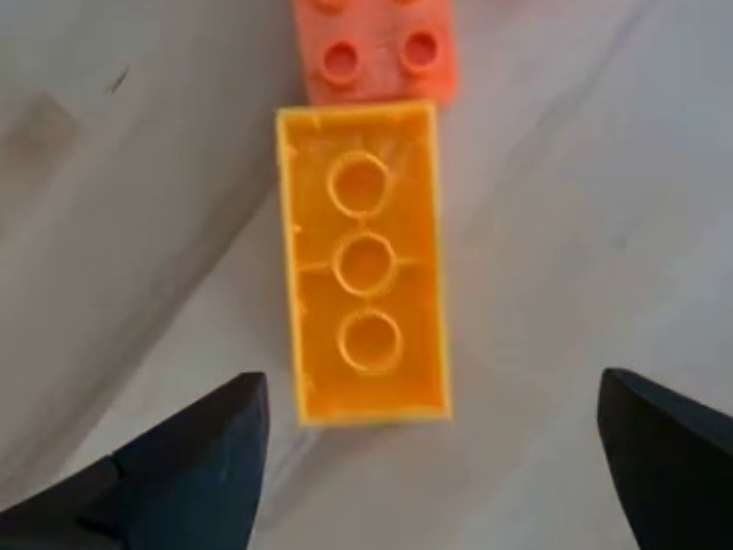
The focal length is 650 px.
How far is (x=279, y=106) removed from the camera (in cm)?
15.5

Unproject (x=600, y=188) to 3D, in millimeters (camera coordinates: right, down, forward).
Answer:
(57, -21, 157)

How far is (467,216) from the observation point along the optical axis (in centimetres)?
15.7

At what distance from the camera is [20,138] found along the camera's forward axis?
0.504 ft

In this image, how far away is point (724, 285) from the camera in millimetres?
159

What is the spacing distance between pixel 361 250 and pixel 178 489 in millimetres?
77

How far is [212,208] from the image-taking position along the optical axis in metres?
0.155

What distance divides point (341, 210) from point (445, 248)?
0.033 metres

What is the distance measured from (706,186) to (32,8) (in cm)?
16.7

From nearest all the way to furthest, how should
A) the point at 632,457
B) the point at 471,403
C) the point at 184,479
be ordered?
the point at 184,479, the point at 632,457, the point at 471,403

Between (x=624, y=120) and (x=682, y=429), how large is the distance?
99mm

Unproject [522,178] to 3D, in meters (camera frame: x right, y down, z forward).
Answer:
(0.038, -0.023, 0.157)

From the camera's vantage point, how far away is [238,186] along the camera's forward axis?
0.510 feet

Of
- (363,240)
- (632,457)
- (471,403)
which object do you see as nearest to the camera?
(632,457)

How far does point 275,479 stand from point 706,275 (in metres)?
0.118

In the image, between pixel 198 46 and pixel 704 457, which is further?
pixel 198 46

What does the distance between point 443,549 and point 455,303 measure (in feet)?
0.202

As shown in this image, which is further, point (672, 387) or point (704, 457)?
point (672, 387)

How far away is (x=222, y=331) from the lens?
0.514 ft

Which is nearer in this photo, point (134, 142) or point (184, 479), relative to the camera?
point (184, 479)

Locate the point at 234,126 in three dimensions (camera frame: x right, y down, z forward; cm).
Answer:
(-3.1, -3.5, 15.5)

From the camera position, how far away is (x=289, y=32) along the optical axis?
0.506ft

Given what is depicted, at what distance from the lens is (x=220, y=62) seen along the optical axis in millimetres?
154
